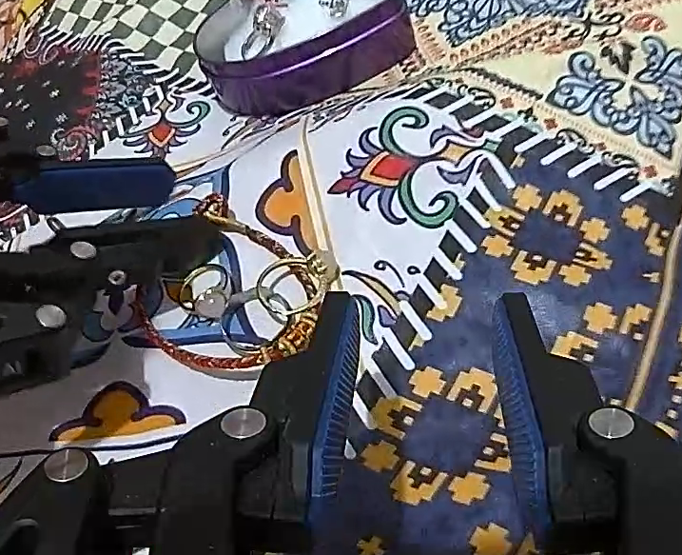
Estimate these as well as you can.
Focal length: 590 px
- How far into the scene is point (227, 379), counting from the camera (centimeters)?
- 16.5 centimetres from the camera.
- camera to point (181, 2) distance pls
Measure in centimeters.
- About 32.5 centimetres.
- If you stretched a string from point (672, 390) straight to point (181, 2), how long would it be (centimeters)?
- That's roughly 33.1 centimetres.
- Say whether point (57, 107) sits closer to the lens than point (672, 390) does. Return a boolean.
- false
- Between point (57, 107) and point (554, 270), what's the distance (centimeters)?
- Looks like 26.9 centimetres.
- Estimate how far from the lens point (142, 53) is. Measure in centimeters.
- Roughly 31.3 centimetres.
